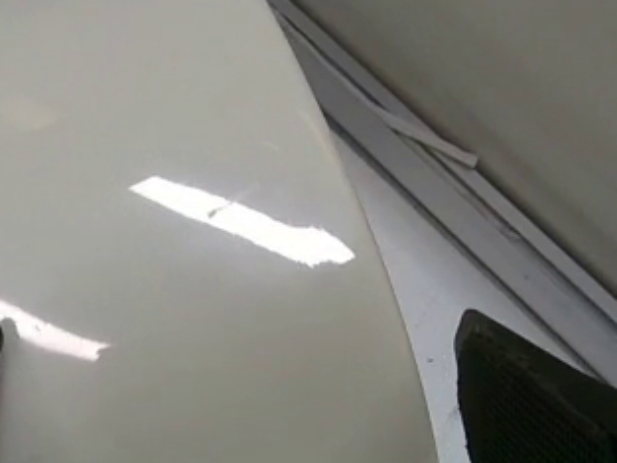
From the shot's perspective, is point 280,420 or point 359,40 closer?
point 280,420

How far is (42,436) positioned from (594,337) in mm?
343

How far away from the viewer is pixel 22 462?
0.472ft

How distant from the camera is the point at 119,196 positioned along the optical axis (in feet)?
0.52

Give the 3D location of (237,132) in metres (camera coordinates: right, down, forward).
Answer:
(-0.016, -0.021, 0.168)

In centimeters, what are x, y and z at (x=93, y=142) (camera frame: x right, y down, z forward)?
(-4.6, -1.9, 16.4)

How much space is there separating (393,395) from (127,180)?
0.07 m

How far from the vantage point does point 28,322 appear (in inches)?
5.85

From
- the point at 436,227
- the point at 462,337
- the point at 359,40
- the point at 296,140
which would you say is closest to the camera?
the point at 462,337

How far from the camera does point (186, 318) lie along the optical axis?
154 millimetres

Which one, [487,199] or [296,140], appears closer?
[296,140]

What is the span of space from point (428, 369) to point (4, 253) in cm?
29.2

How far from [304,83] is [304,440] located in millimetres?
78

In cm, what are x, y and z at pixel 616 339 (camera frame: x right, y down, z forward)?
(16.3, 5.8, 42.2)

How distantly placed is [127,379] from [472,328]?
6.7 centimetres

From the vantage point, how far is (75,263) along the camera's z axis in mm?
153

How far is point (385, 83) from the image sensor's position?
0.49 m

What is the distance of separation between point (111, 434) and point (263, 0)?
0.350 feet

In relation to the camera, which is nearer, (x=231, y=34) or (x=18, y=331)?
(x=18, y=331)

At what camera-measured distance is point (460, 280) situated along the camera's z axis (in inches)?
16.87

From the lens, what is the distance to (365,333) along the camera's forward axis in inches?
6.43

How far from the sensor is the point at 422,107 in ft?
1.56

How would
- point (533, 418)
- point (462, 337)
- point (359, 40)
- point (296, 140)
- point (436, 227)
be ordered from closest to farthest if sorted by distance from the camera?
point (533, 418), point (462, 337), point (296, 140), point (436, 227), point (359, 40)
